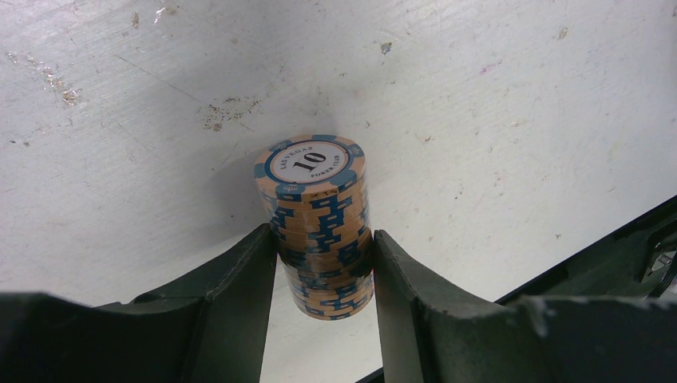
Which is more close to camera, the surface at [377, 29] or the table at pixel [479, 120]? The surface at [377, 29]
Which is more close to camera, the surface at [255, 188] or the surface at [502, 195]? The surface at [255, 188]
Which is more close to camera, the surface at [669, 143] or the surface at [476, 79]? The surface at [476, 79]
Between the table at pixel [479, 120] and the surface at [669, 143], what's the distance? No need to be exact. 188 millimetres
How long would a straight line from the surface at [255, 188] to the surface at [296, 283] be? No need to be exact. 43 millimetres
Could you tell me how far apart the surface at [502, 195] and the surface at [476, 79] really are? No need to be exact. 82 millimetres
I'd like the distance from the camera to the surface at [496, 65]. No need to be exact. 158 millimetres
